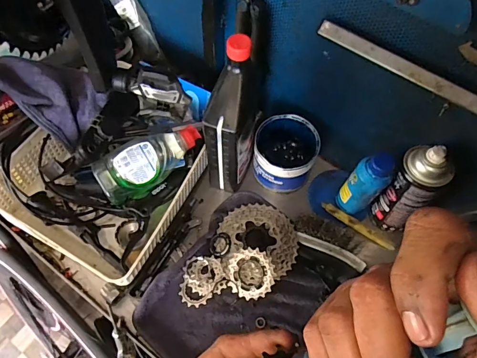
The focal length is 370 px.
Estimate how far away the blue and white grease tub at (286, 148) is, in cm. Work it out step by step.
Endpoints: (286, 114), (286, 193)
True span ≈ 13.3 cm
Apparent span = 193 - 114 = 79 px
Distance = focal length * true span / apparent span = 370 * 13.3 / 79 = 62.3 cm
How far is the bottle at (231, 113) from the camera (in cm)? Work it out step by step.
Endpoints: (246, 34), (215, 188)
True span ≈ 23.0 cm
Apparent span = sqrt((246 - 215)^2 + (188 - 34)^2) = 157 px
Distance = focal length * true span / apparent span = 370 * 23.0 / 157 = 54.2 cm
